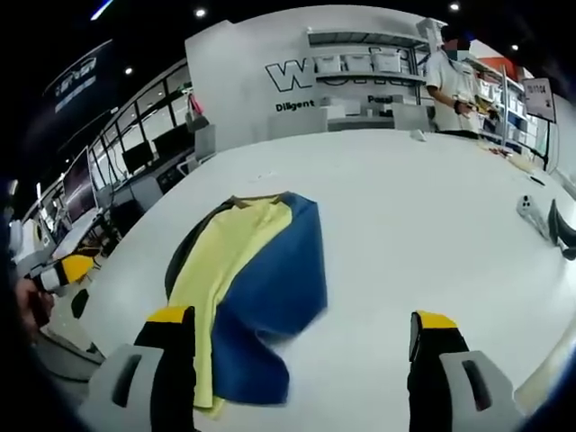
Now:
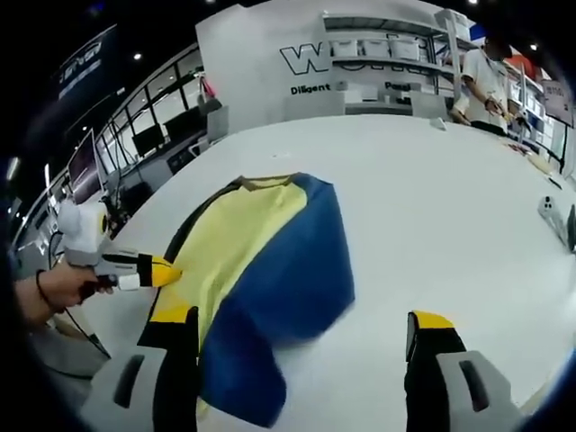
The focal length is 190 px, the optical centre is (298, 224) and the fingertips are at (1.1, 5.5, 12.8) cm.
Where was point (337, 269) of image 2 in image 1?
[316, 280]
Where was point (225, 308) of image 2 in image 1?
[220, 311]
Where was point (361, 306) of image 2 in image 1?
[340, 311]
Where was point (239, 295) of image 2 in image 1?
[232, 300]
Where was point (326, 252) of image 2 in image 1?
[305, 264]
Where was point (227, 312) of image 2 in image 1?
[223, 315]
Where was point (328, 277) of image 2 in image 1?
[308, 287]
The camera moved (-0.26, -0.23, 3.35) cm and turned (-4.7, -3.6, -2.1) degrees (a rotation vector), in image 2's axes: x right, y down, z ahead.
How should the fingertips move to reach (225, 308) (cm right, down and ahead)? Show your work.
Same point in image 1: (220, 311)
Lens distortion: too large to triangulate
Depth by eye ≈ 16.9 cm
Right of the camera ≈ -7.4 cm
Down from the camera ≈ 8.5 cm
Offset = (right, down, depth) - fingertips = (-7.4, 8.5, 16.9) - (1.1, 5.5, 12.8) = (-8.5, 3.0, 4.1) cm
Between the fingers? no
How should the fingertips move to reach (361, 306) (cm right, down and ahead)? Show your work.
Same point in image 1: (340, 311)
Lens distortion: large, but it mostly cancels out here
With the camera's turn undone = (340, 311) rotated by (4.7, 3.6, 2.1) degrees = (348, 296)
Parallax in x = 348 - 361 = -13 px
Pixels from centre = 348 - 298 = 50 px
Depth = (focal length × move right - pixels from centre × move ahead) / parallax = (190 × (-0.26) - 50 × 3.35) / (-13) = (-49.4 - 167.5) / (-13) = -216.9 / (-13) = 16.7 cm
Right of the camera ≈ 6.2 cm
Down from the camera ≈ 8.0 cm
Offset = (right, down, depth) - fingertips = (6.2, 8.0, 16.7) - (1.1, 5.5, 12.8) = (5.1, 2.5, 3.9) cm
Between the fingers? no
